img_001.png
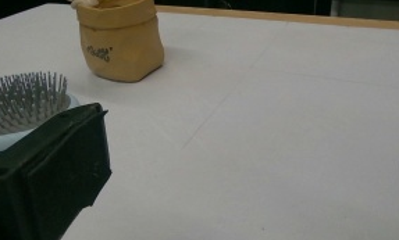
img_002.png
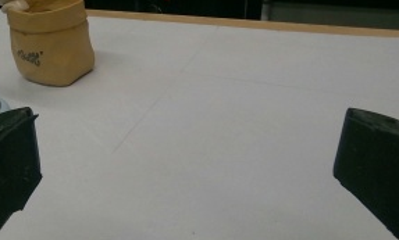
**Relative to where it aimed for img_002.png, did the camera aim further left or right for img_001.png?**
Left

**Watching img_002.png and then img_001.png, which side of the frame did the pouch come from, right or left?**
Left

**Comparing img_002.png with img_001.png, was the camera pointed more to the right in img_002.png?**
Yes

